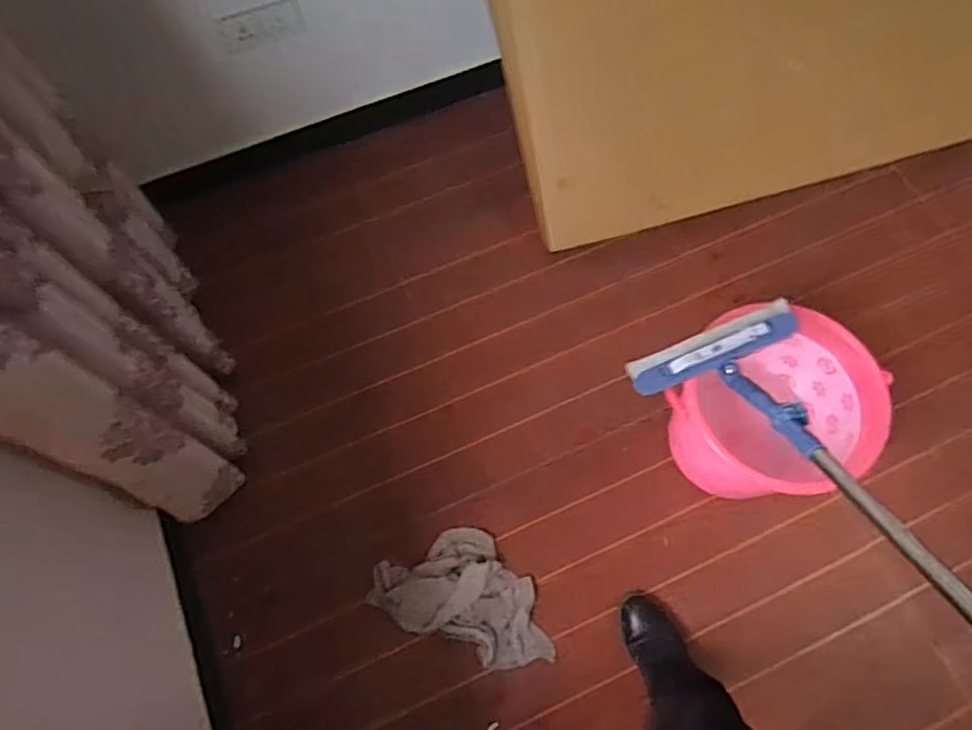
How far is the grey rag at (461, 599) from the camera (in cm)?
118.4
